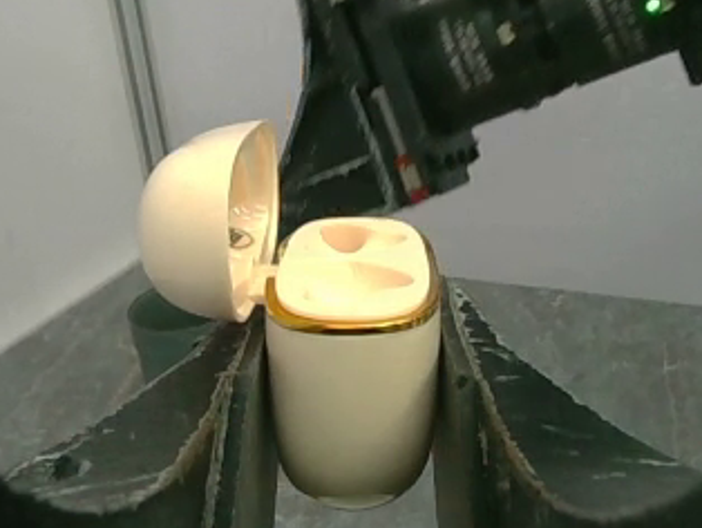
The depth of the surface at (564, 464) is 7.8 centimetres.
The estimated depth of the surface at (446, 457) from the camera is 11.1 centimetres.
The camera sees the surface at (700, 189) at a depth of 77.3 centimetres.
The surface at (356, 453) appears at a camera distance of 11.0 centimetres.
When the surface at (213, 312) and the surface at (155, 164) are compared by distance to the camera, the closer is the surface at (213, 312).
